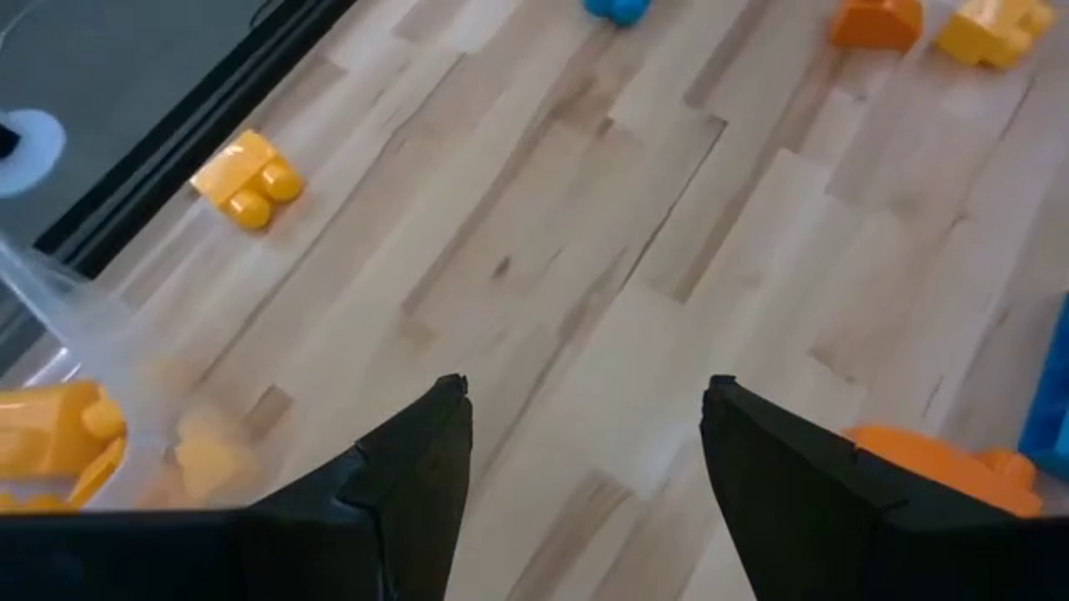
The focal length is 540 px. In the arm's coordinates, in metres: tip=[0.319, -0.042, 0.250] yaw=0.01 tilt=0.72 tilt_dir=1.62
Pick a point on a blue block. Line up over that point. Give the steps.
Blue block: pixel (1041, 433)
Going straight down, the gripper lands at: (572, 478)
Gap right in the image ~ 0.280 m
Gap up in the image ~ 0.021 m
Image right, in the arm's axes = (cos(yaw), sin(yaw)) = (cos(0.01), sin(0.01)) = (1.000, 0.010)
Image up, in the arm's axes = (-sin(yaw), cos(yaw)) = (-0.010, 1.000)
Move = gap right * image right + gap up * image up = 0.280 * (1.000, 0.010) + 0.021 * (-0.010, 1.000) = (0.280, 0.024) m
Goal = tip + move = (0.319, -0.042) + (0.280, 0.024) = (0.599, -0.018) m
Length of the move = sqrt(0.280**2 + 0.024**2) = 0.281 m
Lined up before moving (within 0.02 m)? 0.281 >= 0.02, so no
